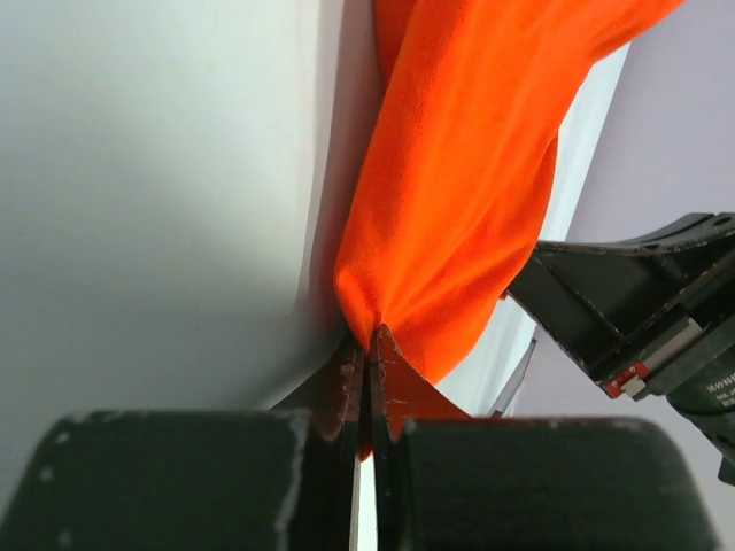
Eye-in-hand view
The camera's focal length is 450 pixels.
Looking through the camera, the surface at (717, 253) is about 0.20 meters away.
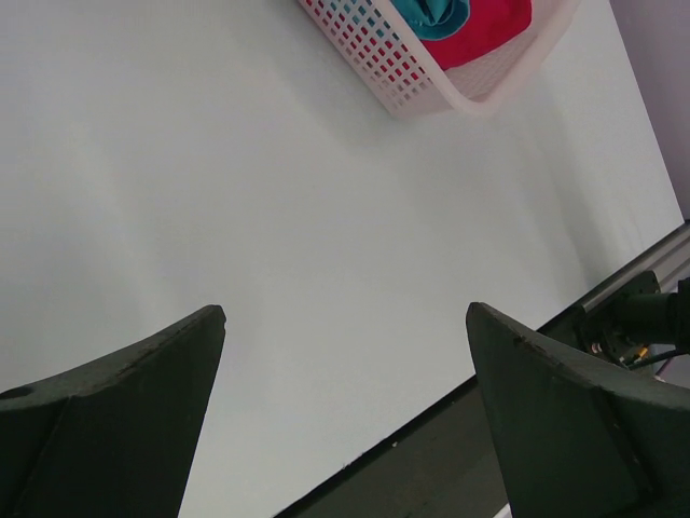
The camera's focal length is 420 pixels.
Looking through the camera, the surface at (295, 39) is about 0.37 meters away.
